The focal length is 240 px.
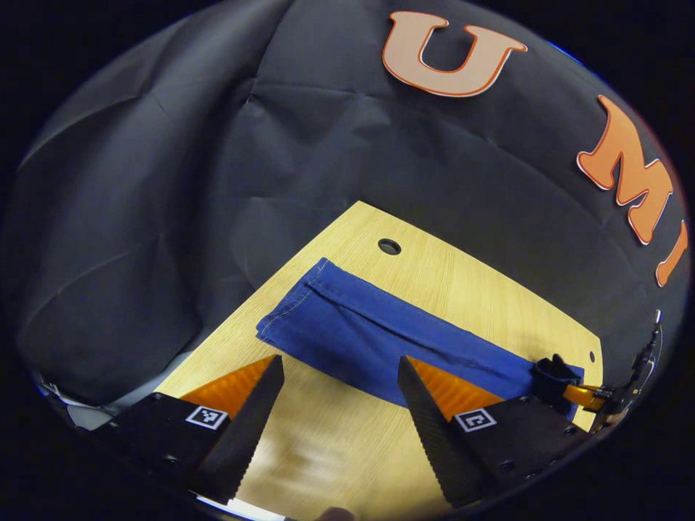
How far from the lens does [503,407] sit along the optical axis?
0.07 meters

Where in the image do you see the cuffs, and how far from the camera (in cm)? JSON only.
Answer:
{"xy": [292, 311], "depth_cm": 35.4}

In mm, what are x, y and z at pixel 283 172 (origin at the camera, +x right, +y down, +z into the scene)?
(-164, -258, 542)

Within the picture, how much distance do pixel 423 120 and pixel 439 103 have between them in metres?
0.06

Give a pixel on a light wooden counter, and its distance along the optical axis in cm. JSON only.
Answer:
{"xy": [488, 289], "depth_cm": 51.5}

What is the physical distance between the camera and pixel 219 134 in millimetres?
392

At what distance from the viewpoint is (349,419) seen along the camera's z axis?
0.25 meters

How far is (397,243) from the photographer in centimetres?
53.7

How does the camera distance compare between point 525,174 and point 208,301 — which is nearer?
point 525,174

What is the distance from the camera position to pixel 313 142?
0.47 meters

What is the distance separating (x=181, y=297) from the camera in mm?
562

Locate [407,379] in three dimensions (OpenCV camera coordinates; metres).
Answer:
(0.040, 0.090, 0.133)

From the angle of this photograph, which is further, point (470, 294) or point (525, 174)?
point (470, 294)

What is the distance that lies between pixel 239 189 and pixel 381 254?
0.42 m

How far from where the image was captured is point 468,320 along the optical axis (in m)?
0.43

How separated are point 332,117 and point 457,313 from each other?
1.802 feet

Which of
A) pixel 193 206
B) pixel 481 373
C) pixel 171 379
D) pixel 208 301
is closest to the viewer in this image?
pixel 171 379

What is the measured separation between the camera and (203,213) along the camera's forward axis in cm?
49.9

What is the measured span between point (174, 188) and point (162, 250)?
17.3 cm
